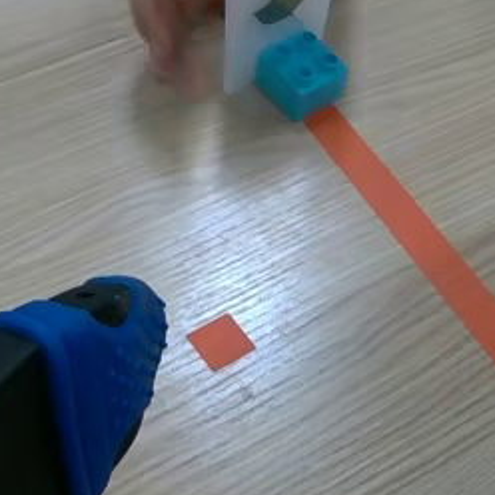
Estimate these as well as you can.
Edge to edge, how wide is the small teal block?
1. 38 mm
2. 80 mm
1. 38 mm

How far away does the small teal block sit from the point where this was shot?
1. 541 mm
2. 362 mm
2. 362 mm

